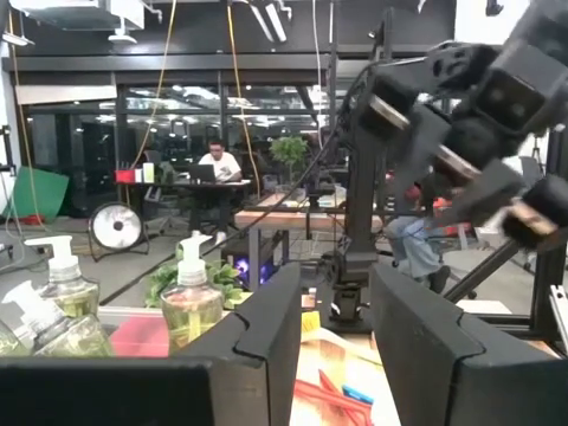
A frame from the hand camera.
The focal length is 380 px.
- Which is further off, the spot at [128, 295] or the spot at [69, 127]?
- Looks like the spot at [69, 127].
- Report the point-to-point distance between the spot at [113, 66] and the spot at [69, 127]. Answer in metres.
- I'd say 0.98 m.
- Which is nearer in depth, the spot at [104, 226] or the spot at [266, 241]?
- That would be the spot at [266, 241].
